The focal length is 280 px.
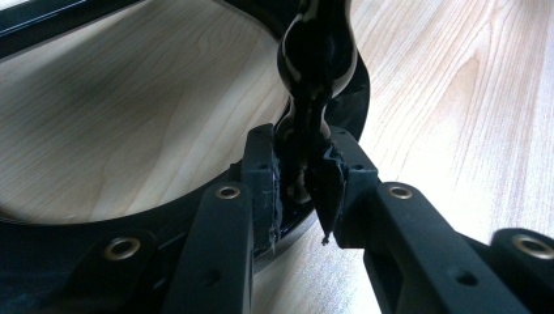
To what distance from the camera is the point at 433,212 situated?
6.7cm

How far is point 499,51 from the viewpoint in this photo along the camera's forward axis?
19.2cm

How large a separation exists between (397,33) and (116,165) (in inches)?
7.78

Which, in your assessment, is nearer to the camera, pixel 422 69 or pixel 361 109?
pixel 361 109

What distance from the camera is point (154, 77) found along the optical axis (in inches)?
6.67

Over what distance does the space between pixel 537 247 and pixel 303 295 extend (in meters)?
0.07

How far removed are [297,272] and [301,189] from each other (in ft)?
0.12

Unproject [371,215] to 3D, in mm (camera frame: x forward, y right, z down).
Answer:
(77, 26, 16)

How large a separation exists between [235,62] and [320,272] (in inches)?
5.21

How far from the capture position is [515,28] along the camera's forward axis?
8.17 inches

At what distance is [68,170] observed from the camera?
0.439ft

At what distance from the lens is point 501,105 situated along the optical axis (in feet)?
0.54

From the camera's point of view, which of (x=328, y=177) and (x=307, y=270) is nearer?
(x=328, y=177)

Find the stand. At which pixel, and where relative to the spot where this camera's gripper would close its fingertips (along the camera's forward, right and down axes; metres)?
[314, 72], offset (-0.036, 0.000, -0.024)

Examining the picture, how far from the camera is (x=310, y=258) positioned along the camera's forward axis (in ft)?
0.38

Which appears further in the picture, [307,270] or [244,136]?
[244,136]

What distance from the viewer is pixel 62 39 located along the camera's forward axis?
0.609 feet

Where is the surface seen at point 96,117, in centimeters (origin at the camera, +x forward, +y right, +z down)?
(15.2, -9.8, -2.2)
